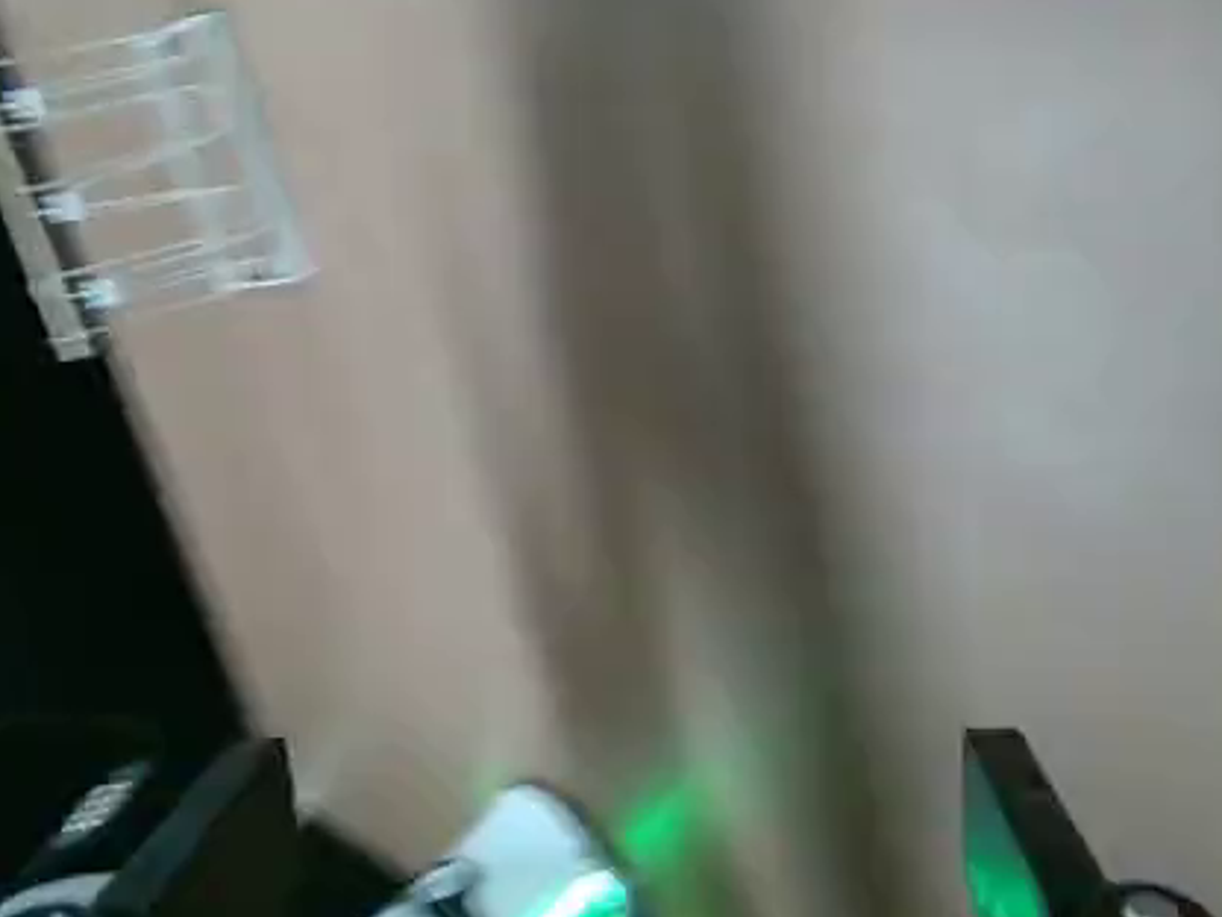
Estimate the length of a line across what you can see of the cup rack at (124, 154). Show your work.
Actual span ≈ 26.9 cm
Opposite edges: (85, 44), (178, 308)
Apparent span = √((178 - 85)² + (308 - 44)²) = 280 px
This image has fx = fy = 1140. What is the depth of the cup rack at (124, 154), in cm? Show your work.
Depth = focal length · actual span / apparent span = 1140 · 26.9 / 280 = 109.5 cm
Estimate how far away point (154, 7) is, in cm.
97.9
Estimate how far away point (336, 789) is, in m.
1.376
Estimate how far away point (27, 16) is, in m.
1.163
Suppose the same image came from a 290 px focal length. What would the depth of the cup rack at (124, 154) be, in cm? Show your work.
Depth = focal length · actual span / apparent span = 290 · 26.9 / 280 = 27.9 cm
